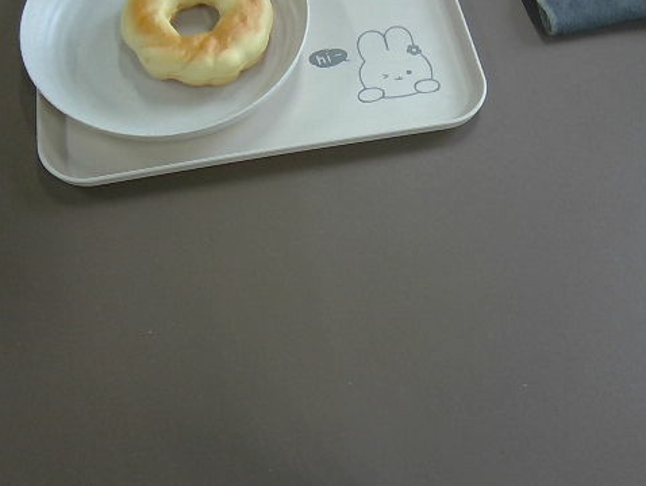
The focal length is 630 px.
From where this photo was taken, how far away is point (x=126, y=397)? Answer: ~0.363 metres.
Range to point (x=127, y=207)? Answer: ~0.412 metres.
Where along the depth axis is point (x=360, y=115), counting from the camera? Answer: ~0.437 metres.
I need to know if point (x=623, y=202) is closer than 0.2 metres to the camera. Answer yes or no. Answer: No.
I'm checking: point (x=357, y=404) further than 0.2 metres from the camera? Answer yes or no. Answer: Yes.
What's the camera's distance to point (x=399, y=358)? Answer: ~0.370 metres.
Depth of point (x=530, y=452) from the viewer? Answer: ~0.347 metres.
